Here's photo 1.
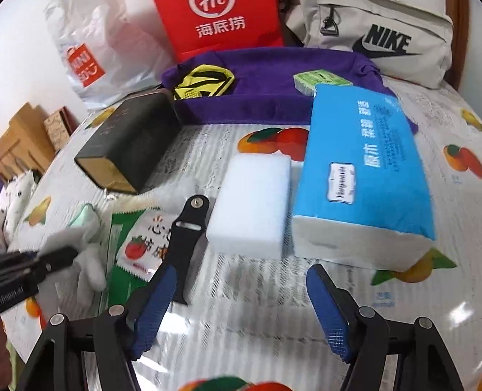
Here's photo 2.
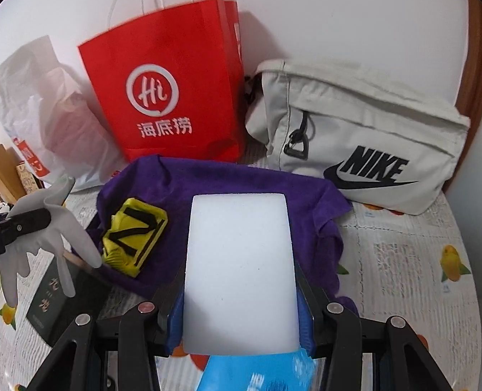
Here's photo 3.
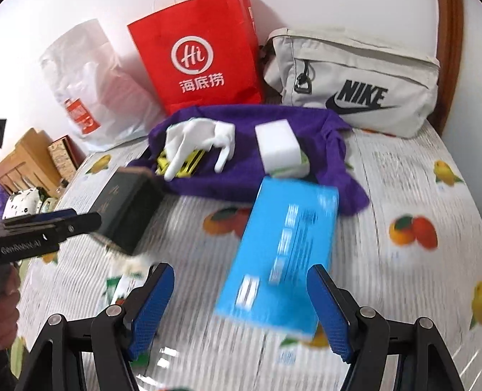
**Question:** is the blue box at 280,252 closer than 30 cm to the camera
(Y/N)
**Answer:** Y.

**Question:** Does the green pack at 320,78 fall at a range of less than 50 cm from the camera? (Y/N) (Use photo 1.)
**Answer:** Y.

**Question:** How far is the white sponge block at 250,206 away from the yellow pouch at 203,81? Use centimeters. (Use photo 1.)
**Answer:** Approx. 24.1 cm.

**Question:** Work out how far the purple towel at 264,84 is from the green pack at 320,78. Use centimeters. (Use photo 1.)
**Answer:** Approx. 9.6 cm.

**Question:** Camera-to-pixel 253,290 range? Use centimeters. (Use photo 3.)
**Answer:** Approx. 17.2 cm.

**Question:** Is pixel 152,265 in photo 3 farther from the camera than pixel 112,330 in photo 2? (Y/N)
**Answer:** Y.

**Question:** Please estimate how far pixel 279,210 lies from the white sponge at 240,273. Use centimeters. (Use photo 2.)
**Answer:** Approx. 3.7 cm.

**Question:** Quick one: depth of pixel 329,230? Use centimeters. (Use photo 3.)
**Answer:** Approx. 19.4 cm.

